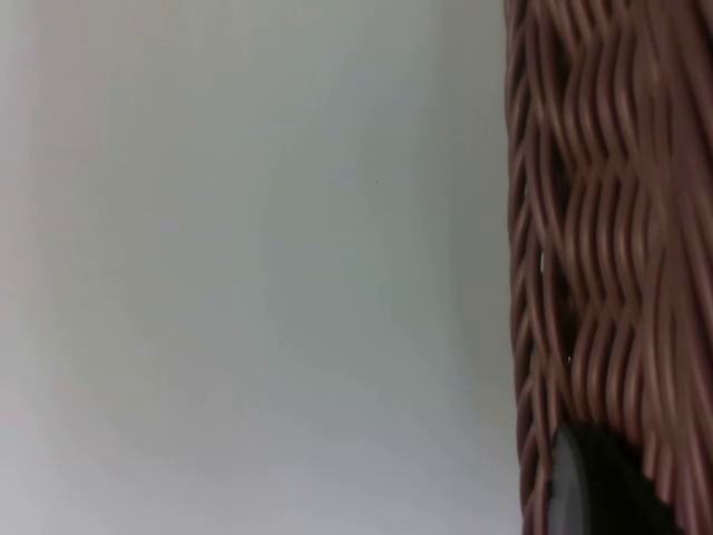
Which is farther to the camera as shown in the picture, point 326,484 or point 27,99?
point 326,484

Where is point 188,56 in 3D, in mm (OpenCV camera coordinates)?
(-67, -87, 268)

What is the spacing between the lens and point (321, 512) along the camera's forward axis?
0.917 feet

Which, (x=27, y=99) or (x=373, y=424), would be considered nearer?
(x=27, y=99)

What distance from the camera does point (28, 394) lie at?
241 millimetres

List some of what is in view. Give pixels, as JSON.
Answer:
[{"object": "basket", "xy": [607, 223]}]

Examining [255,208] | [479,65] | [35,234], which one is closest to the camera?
[35,234]

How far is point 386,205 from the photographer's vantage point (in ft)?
0.978

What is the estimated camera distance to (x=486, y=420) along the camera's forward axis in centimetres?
31.2

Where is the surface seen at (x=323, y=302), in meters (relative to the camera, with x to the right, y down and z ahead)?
(-0.016, 0.009, 0.285)

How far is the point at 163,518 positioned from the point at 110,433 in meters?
0.038

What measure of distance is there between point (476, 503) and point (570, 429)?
185mm

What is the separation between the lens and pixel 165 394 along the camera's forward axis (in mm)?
258

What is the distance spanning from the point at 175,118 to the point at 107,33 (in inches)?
1.50

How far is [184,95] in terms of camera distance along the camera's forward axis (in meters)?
0.267

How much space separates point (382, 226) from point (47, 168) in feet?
0.435

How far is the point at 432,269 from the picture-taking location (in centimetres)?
30.5

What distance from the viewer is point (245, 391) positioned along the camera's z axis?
0.270m
